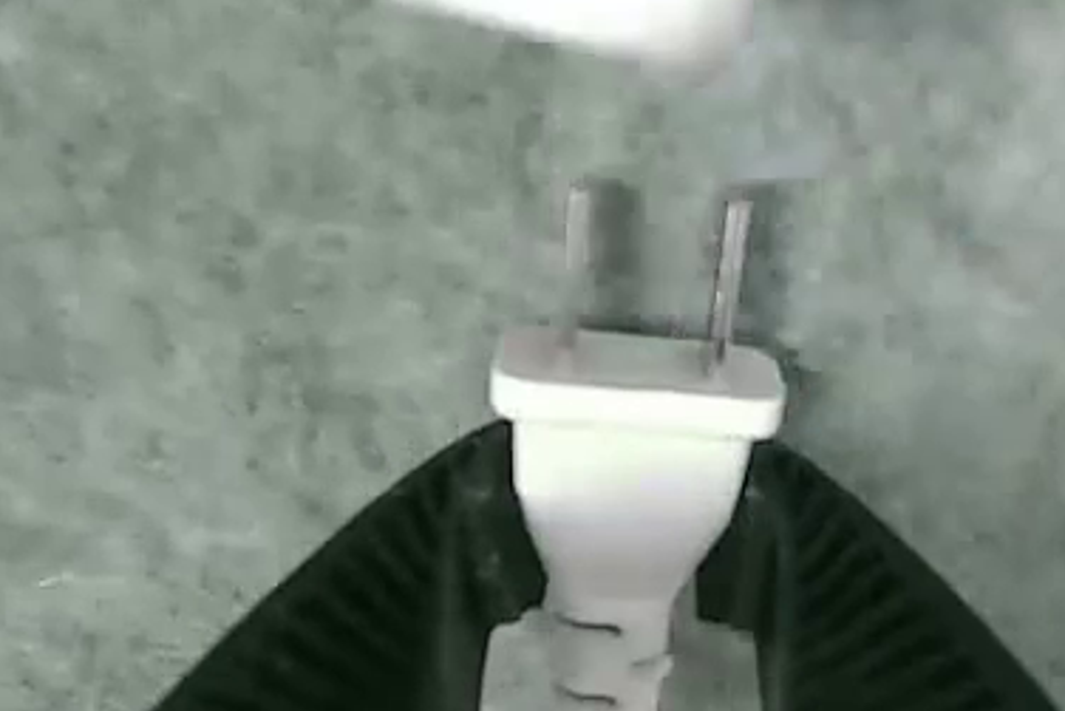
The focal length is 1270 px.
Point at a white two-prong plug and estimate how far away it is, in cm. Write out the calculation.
Pixel: (638, 426)
Edges: (517, 490), (749, 448)
Span in the image = √((749 − 517)² + (490 − 448)²) = 236 px
Physical span ≈ 2.0 cm
Distance from the camera = focal length × physical span ÷ span in the image = 1270 × 2.0 ÷ 236 = 10.8 cm
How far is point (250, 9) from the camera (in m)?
0.104
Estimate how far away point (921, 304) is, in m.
0.114
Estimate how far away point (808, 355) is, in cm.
11.7
